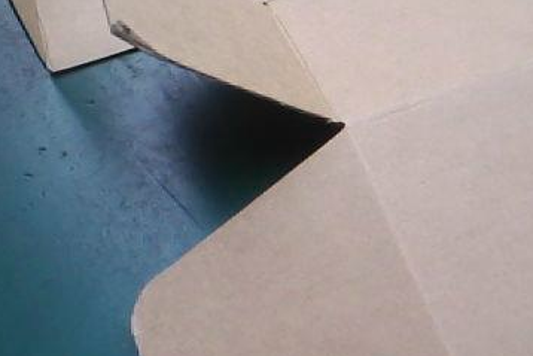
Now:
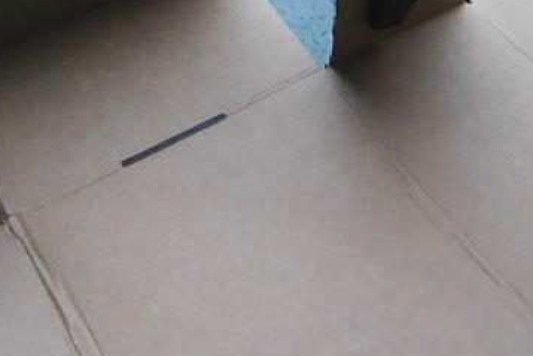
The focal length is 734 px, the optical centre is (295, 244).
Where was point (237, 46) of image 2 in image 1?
out of view
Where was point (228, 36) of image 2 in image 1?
out of view
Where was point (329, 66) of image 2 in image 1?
out of view
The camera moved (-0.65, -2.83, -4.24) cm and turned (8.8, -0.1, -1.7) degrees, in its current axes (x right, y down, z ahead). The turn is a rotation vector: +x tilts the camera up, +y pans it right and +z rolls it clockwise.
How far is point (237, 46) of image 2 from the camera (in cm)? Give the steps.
In image 1: out of view, so can't triangulate
Depth by eye ≈ 47.4 cm
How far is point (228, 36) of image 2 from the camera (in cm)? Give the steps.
In image 1: out of view, so can't triangulate
Depth by eye ≈ 48.1 cm
